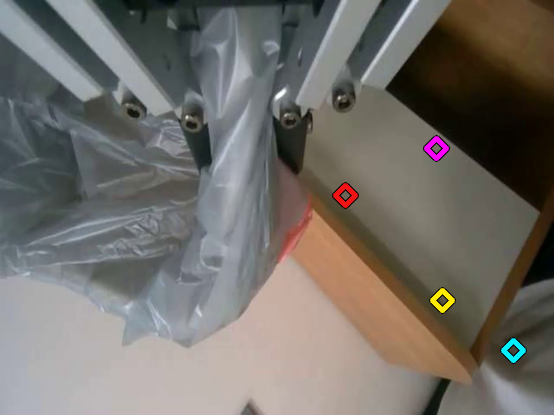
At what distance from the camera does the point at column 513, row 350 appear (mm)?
360 mm
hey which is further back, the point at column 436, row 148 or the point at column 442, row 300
The point at column 436, row 148
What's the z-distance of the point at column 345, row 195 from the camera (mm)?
339 mm
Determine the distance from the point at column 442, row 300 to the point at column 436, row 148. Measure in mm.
136 mm
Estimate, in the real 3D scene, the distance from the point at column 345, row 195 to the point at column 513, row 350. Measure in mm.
272 mm
